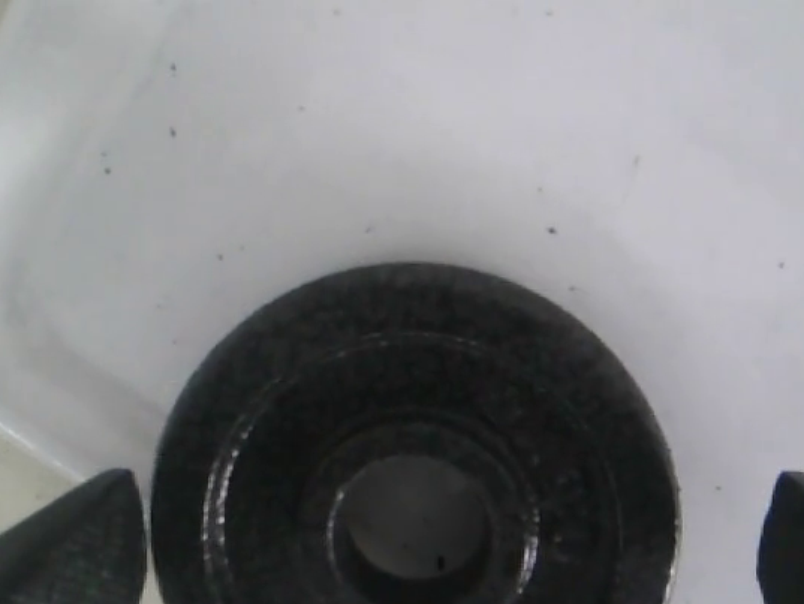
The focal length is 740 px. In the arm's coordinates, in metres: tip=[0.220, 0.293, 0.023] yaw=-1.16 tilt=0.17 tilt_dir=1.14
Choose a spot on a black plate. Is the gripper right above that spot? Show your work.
Black plate: pixel (418, 505)
Going straight down, the gripper lands at: (464, 493)
Error right in the image ~ -0.009 m
Error up in the image ~ -0.009 m
Image right, in the arm's axes = (cos(yaw), sin(yaw)) = (cos(-1.16), sin(-1.16)) = (0.399, -0.917)
Image up, in the arm's axes = (-sin(yaw), cos(yaw)) = (0.917, 0.399)
Move = error right * image right + error up * image up = -0.009 * (0.399, -0.917) + (-0.009) * (0.917, 0.399) = (-0.012, 0.005) m
Goal = tip + move = (0.220, 0.293) + (-0.012, 0.005) = (0.208, 0.298) m
Length of the move = sqrt((-0.012)**2 + 0.005**2) = 0.013 m
Lined up (within 0.02 m)? 0.013 < 0.02, so yes
